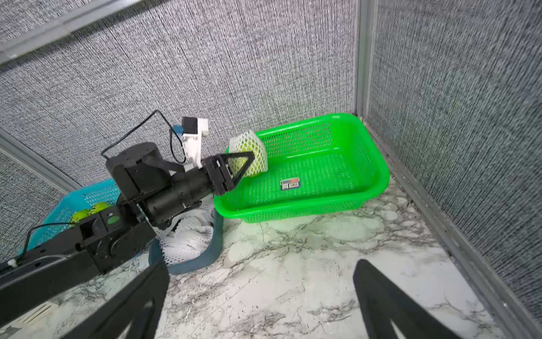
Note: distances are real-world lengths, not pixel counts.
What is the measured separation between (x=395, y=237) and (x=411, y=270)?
0.193 ft

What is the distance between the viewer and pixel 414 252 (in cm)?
35.5

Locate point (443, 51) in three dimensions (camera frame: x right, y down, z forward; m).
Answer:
(0.328, -0.192, 0.345)

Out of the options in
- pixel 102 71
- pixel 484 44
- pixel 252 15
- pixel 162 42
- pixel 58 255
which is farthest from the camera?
pixel 102 71

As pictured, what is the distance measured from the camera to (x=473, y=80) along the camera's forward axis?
30.4 cm

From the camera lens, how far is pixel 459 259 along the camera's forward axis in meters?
0.344

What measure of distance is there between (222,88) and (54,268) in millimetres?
497

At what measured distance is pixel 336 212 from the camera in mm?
449

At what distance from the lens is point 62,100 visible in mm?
582

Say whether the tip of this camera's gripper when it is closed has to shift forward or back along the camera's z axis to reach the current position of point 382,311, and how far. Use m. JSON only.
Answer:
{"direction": "back", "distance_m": 0.017}

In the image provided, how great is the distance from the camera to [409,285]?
0.326 metres

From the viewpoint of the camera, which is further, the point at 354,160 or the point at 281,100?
the point at 281,100

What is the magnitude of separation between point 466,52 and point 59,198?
51.14 inches

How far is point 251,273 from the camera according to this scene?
16.24 inches

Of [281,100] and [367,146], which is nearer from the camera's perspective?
[367,146]

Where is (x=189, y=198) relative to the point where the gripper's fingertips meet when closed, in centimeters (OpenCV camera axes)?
(-12.5, 0.2, 22.1)

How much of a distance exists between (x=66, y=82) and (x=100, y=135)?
17.3cm

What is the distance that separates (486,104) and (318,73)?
35.8cm

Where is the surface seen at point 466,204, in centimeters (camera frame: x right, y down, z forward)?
(38.8, 7.2, 36.2)

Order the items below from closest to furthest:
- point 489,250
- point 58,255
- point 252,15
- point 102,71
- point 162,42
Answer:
point 58,255
point 489,250
point 252,15
point 162,42
point 102,71

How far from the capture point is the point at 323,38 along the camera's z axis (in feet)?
1.630

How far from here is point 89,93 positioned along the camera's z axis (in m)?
0.572

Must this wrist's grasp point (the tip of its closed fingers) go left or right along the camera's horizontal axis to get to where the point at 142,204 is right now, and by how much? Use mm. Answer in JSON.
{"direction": "left", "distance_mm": 185}

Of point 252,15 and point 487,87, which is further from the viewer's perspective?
point 252,15

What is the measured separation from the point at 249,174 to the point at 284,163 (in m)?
0.226

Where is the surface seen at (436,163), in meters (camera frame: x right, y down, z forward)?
(0.377, -0.002, 0.413)

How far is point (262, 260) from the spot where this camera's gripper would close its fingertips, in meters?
0.362
